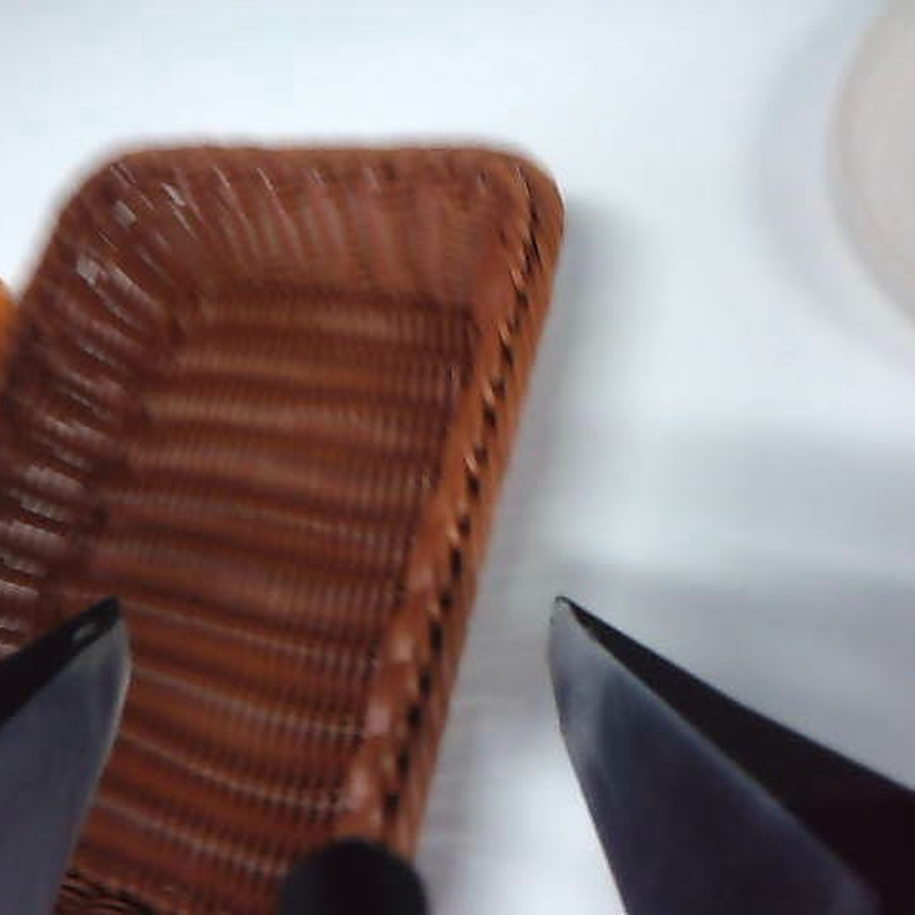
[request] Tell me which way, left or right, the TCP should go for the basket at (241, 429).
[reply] left
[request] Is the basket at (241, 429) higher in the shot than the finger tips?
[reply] yes
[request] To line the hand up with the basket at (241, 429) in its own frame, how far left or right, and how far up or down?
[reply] 4 cm to the left / 4 cm down
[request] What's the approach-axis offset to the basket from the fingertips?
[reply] approx. 21 cm
